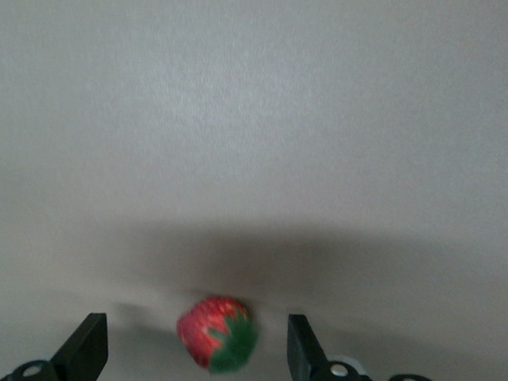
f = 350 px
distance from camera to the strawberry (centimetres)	15
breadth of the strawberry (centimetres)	3
